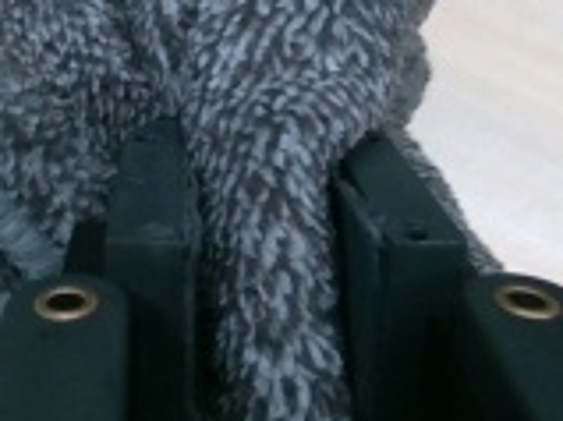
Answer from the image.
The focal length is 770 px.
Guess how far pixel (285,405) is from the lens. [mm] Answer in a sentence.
The distance from the camera to pixel (285,405) is 78 mm.

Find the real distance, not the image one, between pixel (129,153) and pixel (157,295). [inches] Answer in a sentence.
The distance of pixel (129,153) from pixel (157,295) is about 0.8 in.

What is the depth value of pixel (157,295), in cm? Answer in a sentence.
The range from the camera to pixel (157,295) is 7.3 cm.

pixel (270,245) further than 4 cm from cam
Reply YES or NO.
YES.

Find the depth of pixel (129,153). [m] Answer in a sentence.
The depth of pixel (129,153) is 0.087 m.

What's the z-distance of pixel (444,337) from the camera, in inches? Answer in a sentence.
Looking through the camera, pixel (444,337) is about 3.0 in away.

